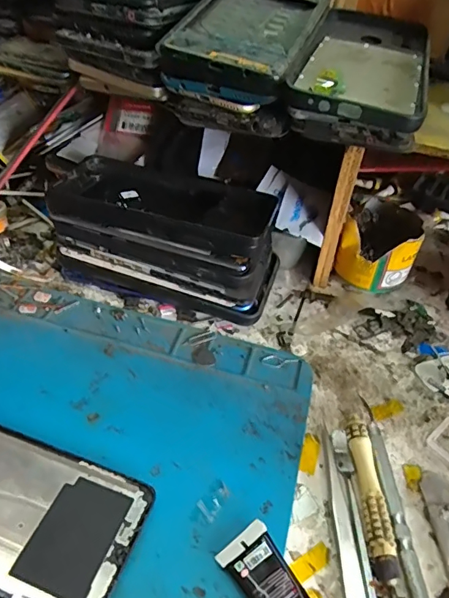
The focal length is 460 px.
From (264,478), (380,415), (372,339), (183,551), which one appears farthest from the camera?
(372,339)

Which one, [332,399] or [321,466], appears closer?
[321,466]

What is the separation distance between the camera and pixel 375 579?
242 millimetres

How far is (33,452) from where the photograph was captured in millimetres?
275

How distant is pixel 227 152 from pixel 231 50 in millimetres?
176

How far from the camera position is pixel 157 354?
337mm

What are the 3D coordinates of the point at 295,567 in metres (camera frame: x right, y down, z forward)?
(0.037, 0.138, 0.246)

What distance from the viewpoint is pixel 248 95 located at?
267mm

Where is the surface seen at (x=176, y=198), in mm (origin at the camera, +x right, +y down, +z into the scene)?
(-40, -83, 377)

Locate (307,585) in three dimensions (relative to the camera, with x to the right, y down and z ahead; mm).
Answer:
(42, 144, 242)

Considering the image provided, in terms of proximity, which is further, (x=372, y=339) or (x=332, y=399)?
(x=372, y=339)

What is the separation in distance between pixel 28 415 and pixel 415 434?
24.9 cm

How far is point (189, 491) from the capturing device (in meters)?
0.270

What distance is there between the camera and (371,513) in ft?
0.847

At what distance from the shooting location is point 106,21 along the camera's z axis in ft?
0.901

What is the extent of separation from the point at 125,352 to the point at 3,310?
107mm

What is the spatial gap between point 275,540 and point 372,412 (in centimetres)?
11.0

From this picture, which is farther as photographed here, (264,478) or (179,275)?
(179,275)

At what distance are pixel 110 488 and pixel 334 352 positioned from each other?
18.5cm

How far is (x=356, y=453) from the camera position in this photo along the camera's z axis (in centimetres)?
28.5

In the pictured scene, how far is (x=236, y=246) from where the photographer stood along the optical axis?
32.1cm

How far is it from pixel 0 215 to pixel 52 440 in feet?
0.761

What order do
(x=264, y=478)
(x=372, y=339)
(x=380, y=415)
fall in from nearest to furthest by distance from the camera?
(x=264, y=478)
(x=380, y=415)
(x=372, y=339)
